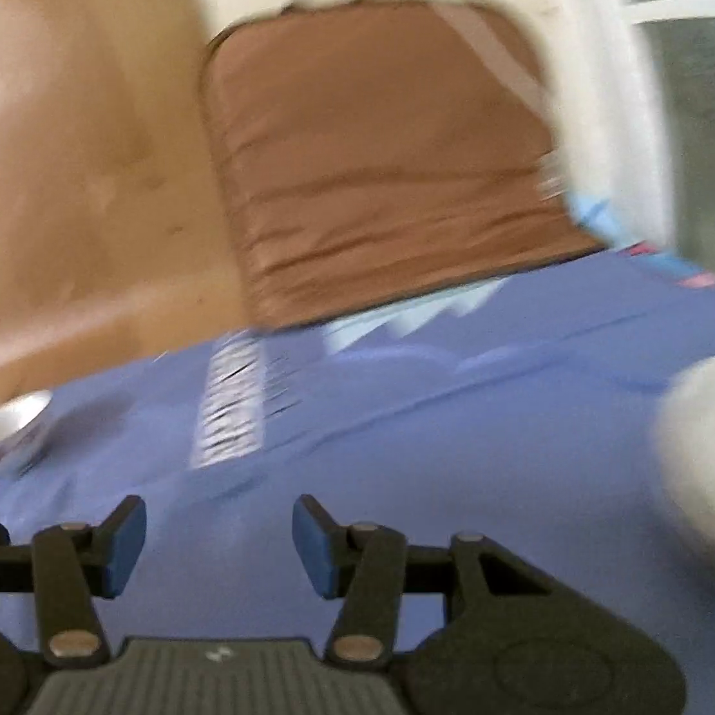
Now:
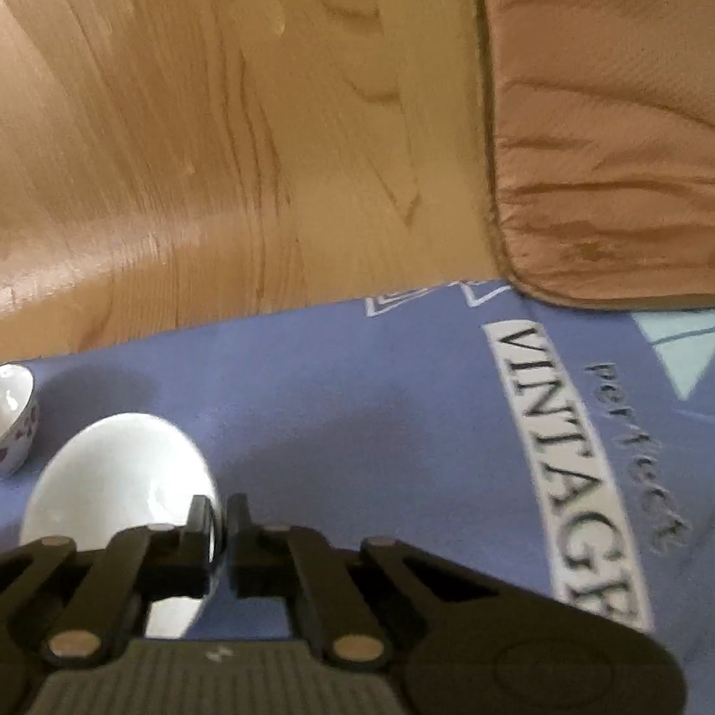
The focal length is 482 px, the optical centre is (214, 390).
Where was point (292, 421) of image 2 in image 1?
[101, 405]
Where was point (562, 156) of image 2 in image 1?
[295, 238]
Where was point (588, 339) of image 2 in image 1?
[285, 339]
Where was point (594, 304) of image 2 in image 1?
[299, 320]
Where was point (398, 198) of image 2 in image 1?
[192, 290]
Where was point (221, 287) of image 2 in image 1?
[89, 359]
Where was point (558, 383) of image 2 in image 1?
[251, 362]
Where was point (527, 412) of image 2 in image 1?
[224, 378]
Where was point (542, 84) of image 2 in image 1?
[271, 194]
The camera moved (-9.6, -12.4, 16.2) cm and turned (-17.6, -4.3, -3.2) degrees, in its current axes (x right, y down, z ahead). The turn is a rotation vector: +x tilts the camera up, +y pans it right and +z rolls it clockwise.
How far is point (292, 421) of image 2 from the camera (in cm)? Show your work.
Match in image 1: (101, 405)
Lens distortion: small
Without the rotation = (101, 405) rotated by (17.6, 4.3, 3.2) degrees = (139, 249)
Shift in y = 249 - 421 = -172 px
Pixels from centre = 249 - 390 = -141 px
Depth = (focal length * move down - pixels from centre * move ahead) / shift = (482 * (-12.4) - (-141) * 16.2) / (-172) = (-5976.8 - (-2284.2)) / (-172) = -3692.6 / (-172) = 21.5 cm
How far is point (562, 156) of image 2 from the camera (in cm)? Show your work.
Match in image 1: (295, 238)
Lens distortion: too large to triangulate
Depth by eye: about 21.5 cm
